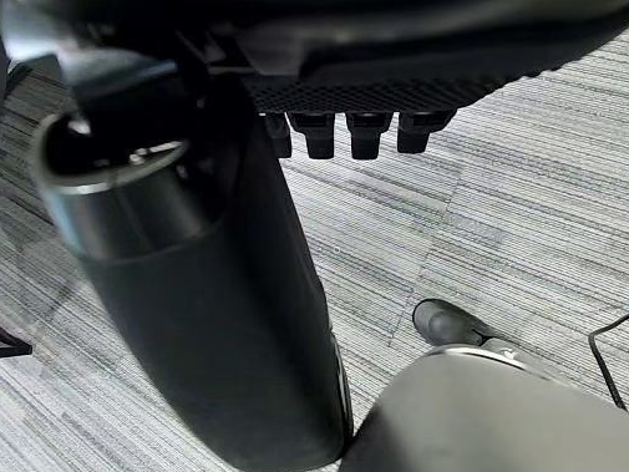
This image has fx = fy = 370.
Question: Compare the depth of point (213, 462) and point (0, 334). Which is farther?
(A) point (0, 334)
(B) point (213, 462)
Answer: (A) point (0, 334)

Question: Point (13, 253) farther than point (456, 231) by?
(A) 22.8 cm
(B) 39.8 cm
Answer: (B) 39.8 cm

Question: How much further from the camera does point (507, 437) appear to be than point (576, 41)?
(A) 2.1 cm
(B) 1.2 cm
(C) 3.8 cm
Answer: (C) 3.8 cm

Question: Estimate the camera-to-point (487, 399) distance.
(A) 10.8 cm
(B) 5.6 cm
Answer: (A) 10.8 cm

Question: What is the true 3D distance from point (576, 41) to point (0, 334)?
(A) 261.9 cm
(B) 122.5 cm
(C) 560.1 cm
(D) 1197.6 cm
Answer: (B) 122.5 cm

